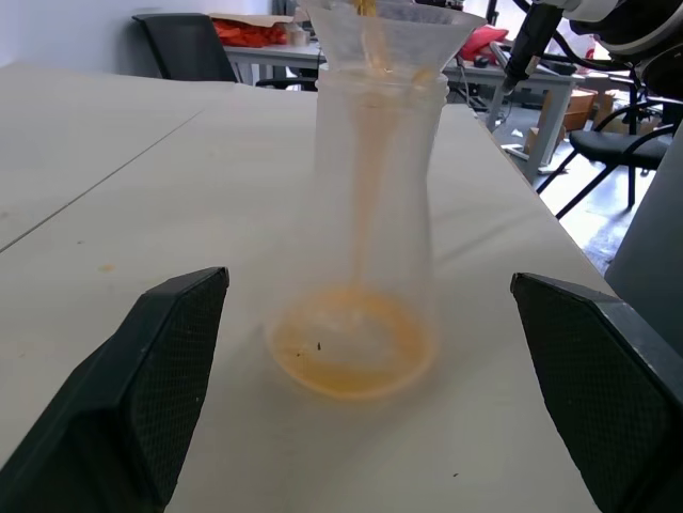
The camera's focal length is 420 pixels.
<question>The surface at (x=297, y=378) is further than the surface at (x=531, y=291) by how much?</question>
<answer>0.094 m</answer>
<question>Depth reading at the surface at (x=666, y=366)?</question>
<answer>0.061 m</answer>
<question>Judging from the image, how far is the surface at (x=531, y=291) from the surface at (x=297, y=378)?</question>
<answer>0.123 m</answer>
<question>checking depth order, the surface at (x=377, y=397) or the surface at (x=524, y=206) nearer the camera?</question>
<answer>The surface at (x=377, y=397)</answer>
<question>From this vantage point, how far off is the surface at (x=137, y=485)?</question>
<answer>0.061 m</answer>
<question>Say the depth of the surface at (x=502, y=213).</question>
<answer>0.376 m</answer>
<question>Could you work out the distance between the surface at (x=377, y=397) and the surface at (x=137, y=485)?</question>
<answer>0.135 m</answer>
